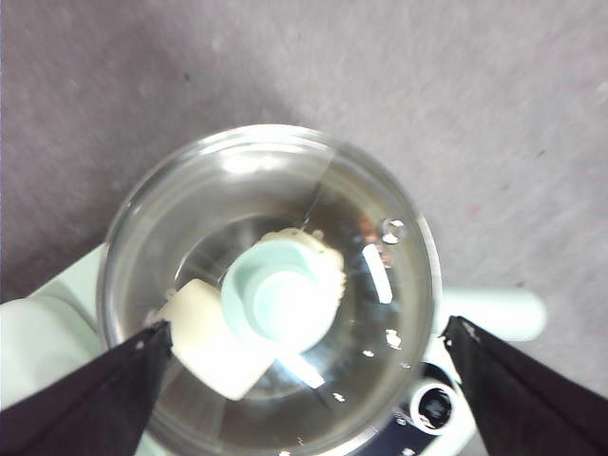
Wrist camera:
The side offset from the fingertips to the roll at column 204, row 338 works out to 5.2 centimetres left.
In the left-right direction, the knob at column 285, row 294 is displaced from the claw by 1.1 centimetres left.
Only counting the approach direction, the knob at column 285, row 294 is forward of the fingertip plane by 3.8 centimetres.
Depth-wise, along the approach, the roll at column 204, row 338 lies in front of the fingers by 7.2 centimetres.
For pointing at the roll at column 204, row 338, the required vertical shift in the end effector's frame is down.
